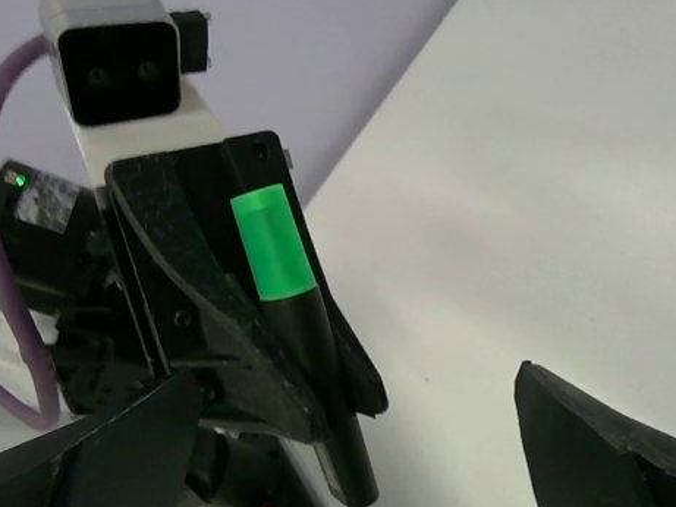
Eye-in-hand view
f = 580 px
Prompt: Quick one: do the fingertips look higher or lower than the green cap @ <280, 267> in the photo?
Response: Lower.

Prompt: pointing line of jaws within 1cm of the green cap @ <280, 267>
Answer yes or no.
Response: No.

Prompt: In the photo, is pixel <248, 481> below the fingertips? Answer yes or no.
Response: Yes.

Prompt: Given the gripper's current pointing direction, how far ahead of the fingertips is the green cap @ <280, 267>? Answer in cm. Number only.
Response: 3.3

